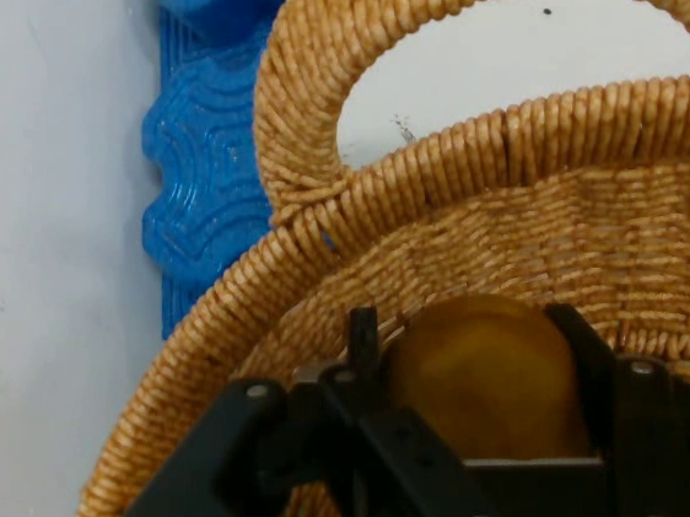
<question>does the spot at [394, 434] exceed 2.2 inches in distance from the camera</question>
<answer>Yes.</answer>
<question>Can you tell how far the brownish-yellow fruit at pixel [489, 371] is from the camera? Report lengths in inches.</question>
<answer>The brownish-yellow fruit at pixel [489, 371] sits about 6 inches away.</answer>
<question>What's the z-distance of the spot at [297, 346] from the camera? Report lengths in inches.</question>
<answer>Maybe 8 inches.</answer>
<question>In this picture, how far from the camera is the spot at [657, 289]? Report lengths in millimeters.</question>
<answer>192 millimeters, roughly.</answer>
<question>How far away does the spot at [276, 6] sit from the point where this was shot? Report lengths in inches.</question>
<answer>I'd say 15 inches.</answer>
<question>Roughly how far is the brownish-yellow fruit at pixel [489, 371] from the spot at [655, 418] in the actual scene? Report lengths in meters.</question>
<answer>About 0.04 meters, straight-line.</answer>
